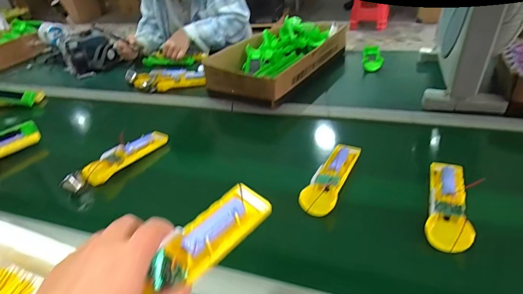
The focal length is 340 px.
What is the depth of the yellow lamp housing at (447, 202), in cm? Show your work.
Opposite edges: (448, 163), (448, 253)
Physical size ≈ 12.6 cm
Apparent size = 253 - 163 = 90 px
Depth = focal length × physical size / apparent size = 340 × 12.6 / 90 = 47.6 cm
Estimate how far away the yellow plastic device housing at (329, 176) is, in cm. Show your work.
Opposite edges: (344, 144), (310, 215)
Physical size ≈ 12.6 cm
Apparent size = √((344 - 310)² + (215 - 144)²) = 79 px
Depth = focal length × physical size / apparent size = 340 × 12.6 / 79 = 54.2 cm
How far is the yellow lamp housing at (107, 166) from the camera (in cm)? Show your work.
Opposite edges: (67, 190), (161, 132)
Physical size ≈ 21.7 cm
Apparent size = √((161 - 67)² + (190 - 132)²) = 110 px
Depth = focal length × physical size / apparent size = 340 × 21.7 / 110 = 67.1 cm
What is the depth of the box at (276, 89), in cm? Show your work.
Opposite edges: (205, 77), (344, 51)
Physical size ≈ 36.9 cm
Apparent size = √((344 - 205)² + (77 - 51)²) = 141 px
Depth = focal length × physical size / apparent size = 340 × 36.9 / 141 = 89.0 cm
